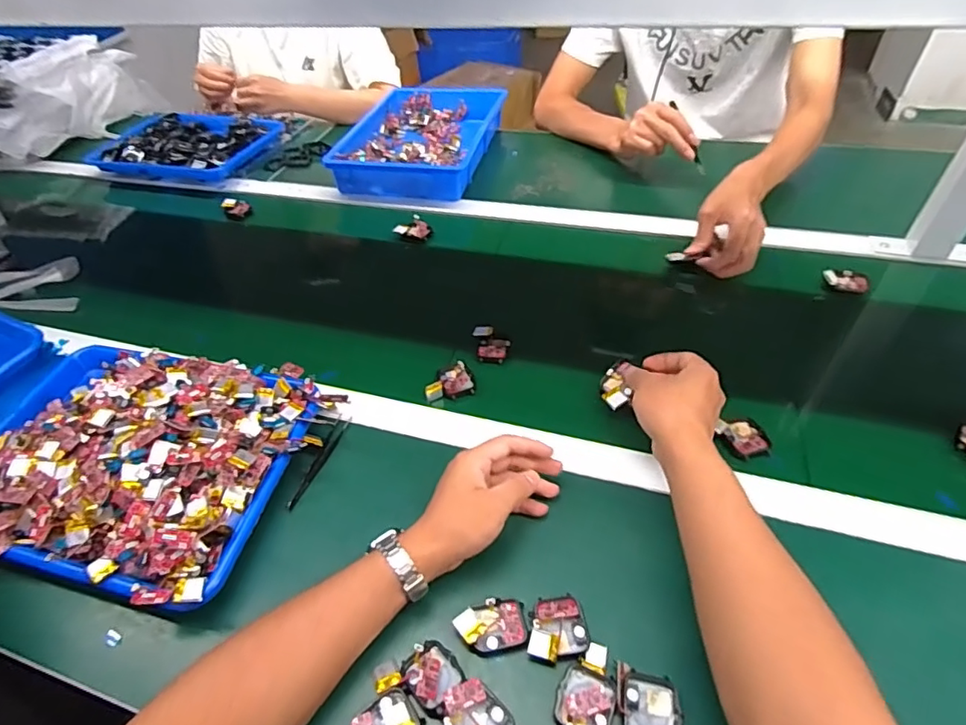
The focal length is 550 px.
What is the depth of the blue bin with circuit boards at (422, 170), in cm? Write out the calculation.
Endpoints: (323, 164), (505, 93)
Physical size ≈ 36.3 cm
Apparent size = √((505 - 323)² + (164 - 93)²) = 195 px
Depth = focal length × physical size / apparent size = 550 × 36.3 / 195 = 102.4 cm
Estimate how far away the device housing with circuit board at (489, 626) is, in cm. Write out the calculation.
Endpoints: (453, 626), (526, 626)
Physical size ≈ 5.8 cm
Apparent size = 526 - 453 = 73 px
Depth = focal length × physical size / apparent size = 550 × 5.8 / 73 = 43.7 cm
